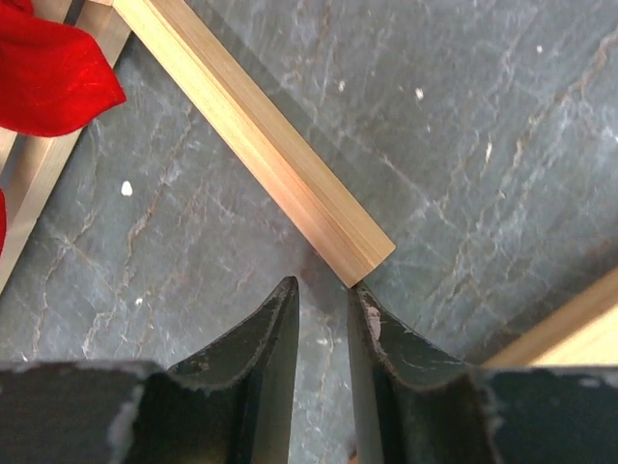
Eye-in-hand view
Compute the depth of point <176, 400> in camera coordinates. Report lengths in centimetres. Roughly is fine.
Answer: 4
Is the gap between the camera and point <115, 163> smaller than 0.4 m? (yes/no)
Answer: yes
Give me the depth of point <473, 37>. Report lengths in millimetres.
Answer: 116
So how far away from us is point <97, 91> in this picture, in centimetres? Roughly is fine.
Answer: 14
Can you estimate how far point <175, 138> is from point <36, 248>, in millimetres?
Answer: 123
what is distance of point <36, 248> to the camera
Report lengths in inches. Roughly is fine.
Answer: 9
